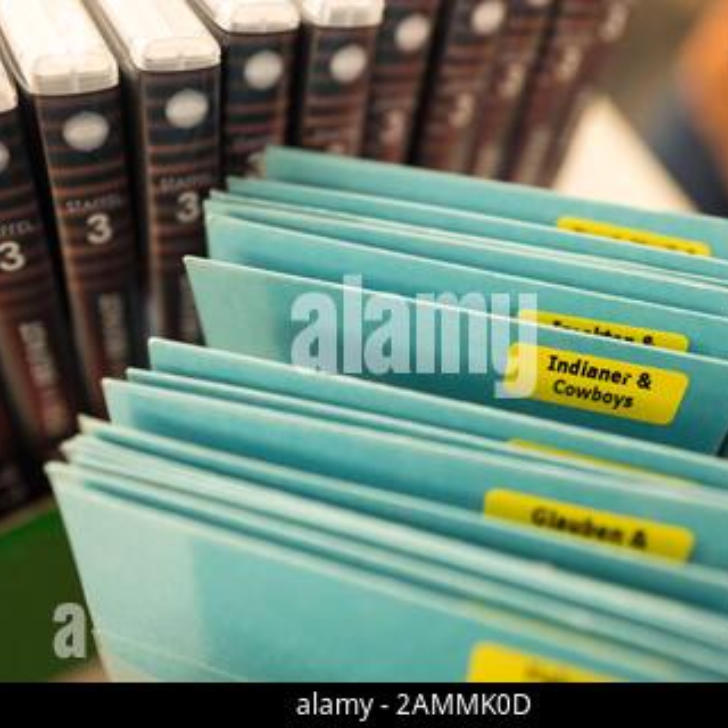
The camera sees the yellow label sticker at x=590, y=524 at a depth of 34.8 centimeters.
distance from the yellow label sticker at x=590, y=524 to the turquoise file folder at x=487, y=337 is roughly 6.2 centimeters
The box spine at x=12, y=269 appears at a camera distance of 42.5 centimeters.
In this image, the depth of the turquoise file folder at x=487, y=337 is roughly 37.8 centimeters.
Taking depth into account, the box spine at x=12, y=269 and point x=403, y=337 are 12.9 centimeters apart.
